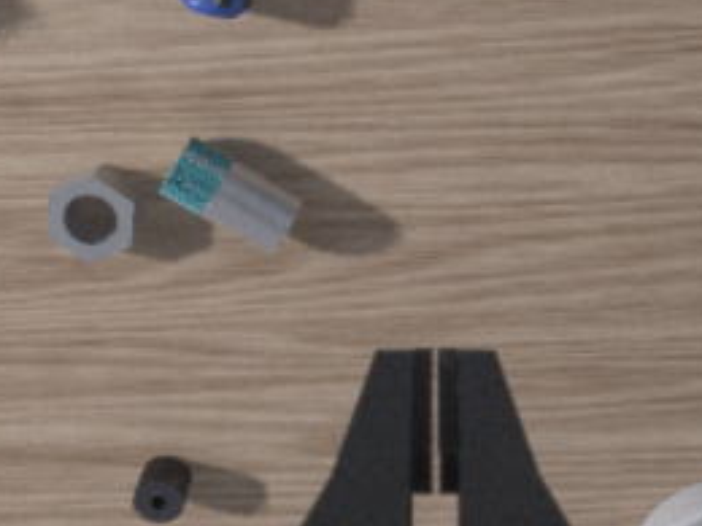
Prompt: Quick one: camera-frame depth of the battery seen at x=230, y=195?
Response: 0.402 m

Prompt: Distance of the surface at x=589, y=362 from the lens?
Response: 0.455 m

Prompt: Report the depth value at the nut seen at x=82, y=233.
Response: 0.426 m

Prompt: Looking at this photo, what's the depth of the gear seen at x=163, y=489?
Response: 0.460 m

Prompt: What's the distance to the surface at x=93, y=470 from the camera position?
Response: 0.480 m

